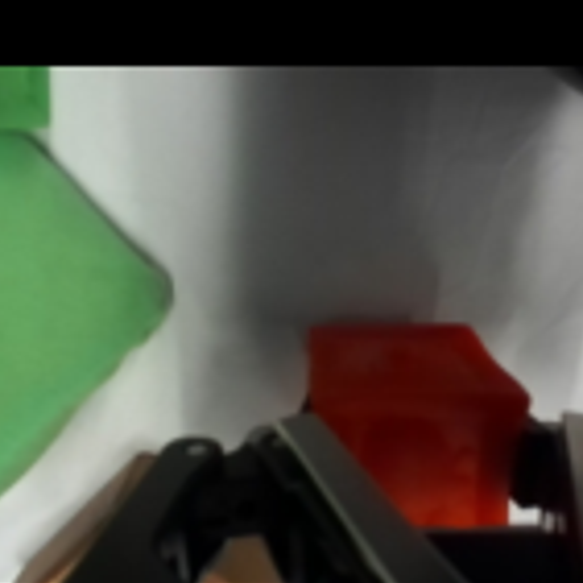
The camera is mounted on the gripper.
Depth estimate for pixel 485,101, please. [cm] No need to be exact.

16 cm

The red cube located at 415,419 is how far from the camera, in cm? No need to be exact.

12 cm

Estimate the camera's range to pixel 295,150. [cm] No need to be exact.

17 cm

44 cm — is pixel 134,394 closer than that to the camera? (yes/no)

yes

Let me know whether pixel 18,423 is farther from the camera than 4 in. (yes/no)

yes

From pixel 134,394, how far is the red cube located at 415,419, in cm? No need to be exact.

12 cm

